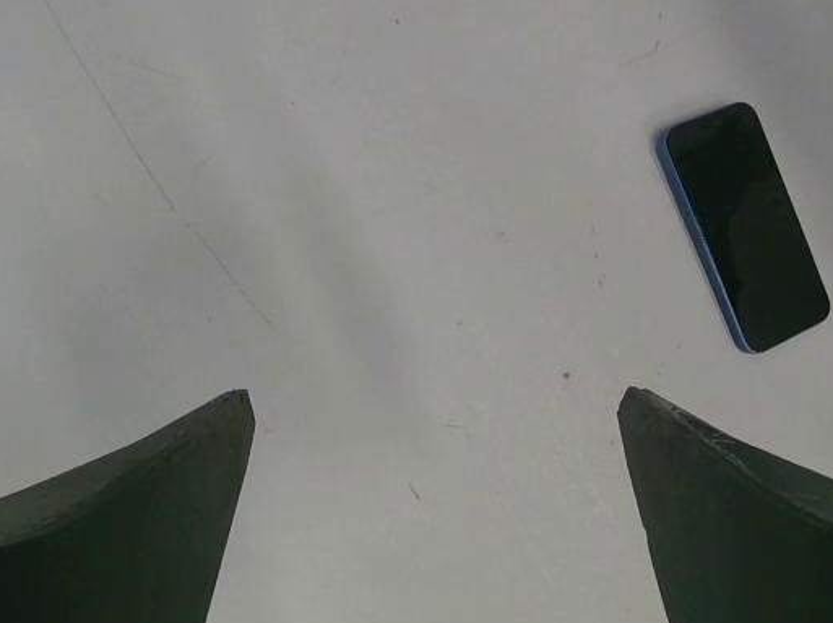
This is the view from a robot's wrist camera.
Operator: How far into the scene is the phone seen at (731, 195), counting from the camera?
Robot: Roughly 38.5 cm.
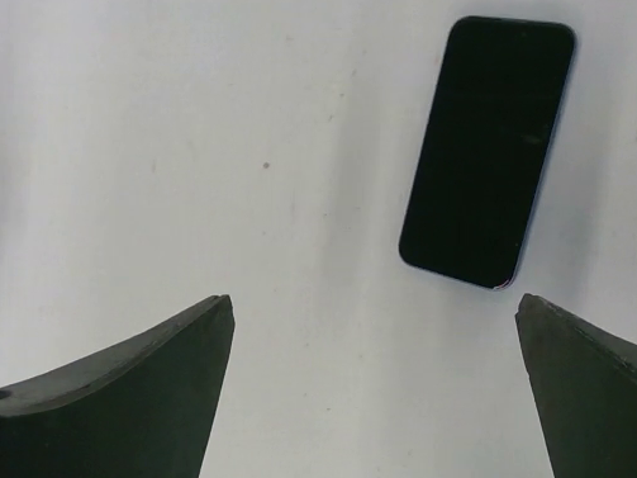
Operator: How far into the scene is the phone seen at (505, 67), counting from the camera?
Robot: Roughly 27.0 cm.
